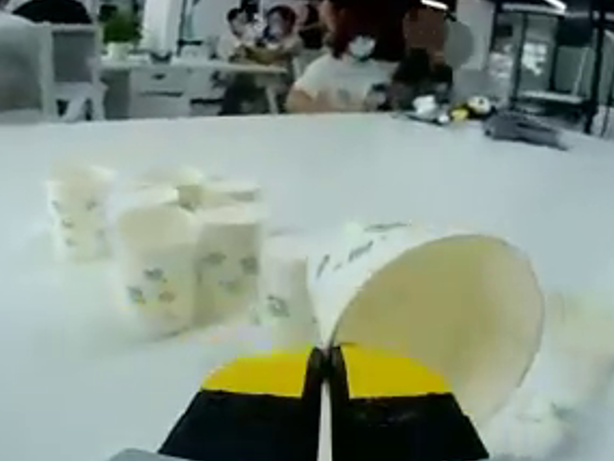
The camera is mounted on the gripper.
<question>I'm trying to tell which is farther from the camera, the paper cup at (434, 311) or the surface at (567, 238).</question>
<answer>surface at (567, 238)</answer>
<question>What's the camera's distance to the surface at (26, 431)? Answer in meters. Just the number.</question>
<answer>0.22</answer>
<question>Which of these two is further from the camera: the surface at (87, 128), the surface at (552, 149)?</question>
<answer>surface at (552, 149)</answer>
